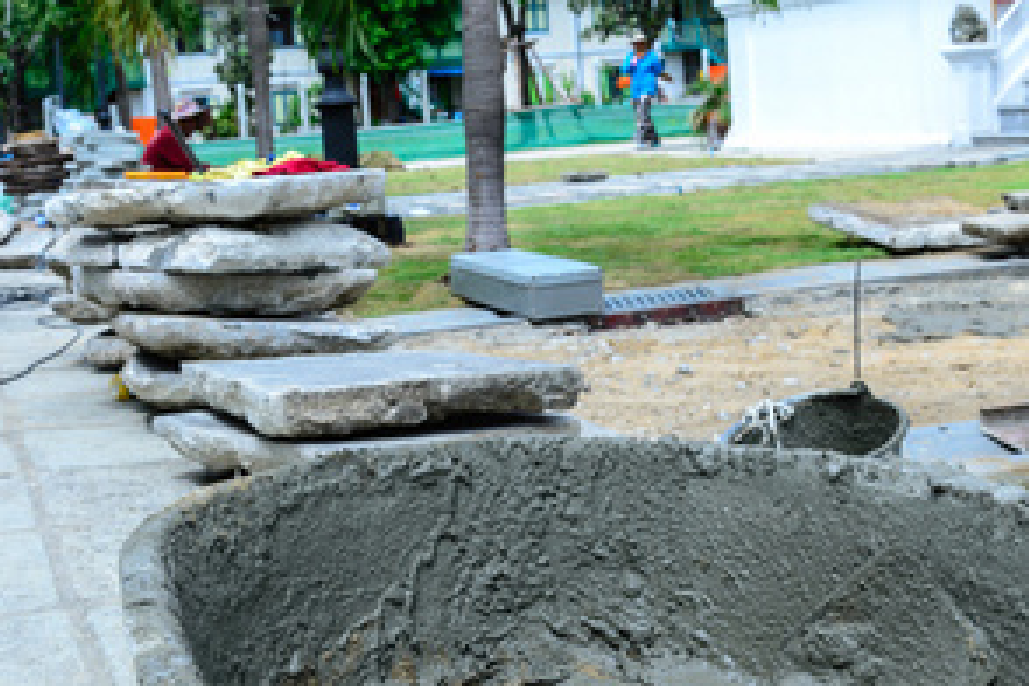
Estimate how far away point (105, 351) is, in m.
8.750
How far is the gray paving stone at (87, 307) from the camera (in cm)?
864.1
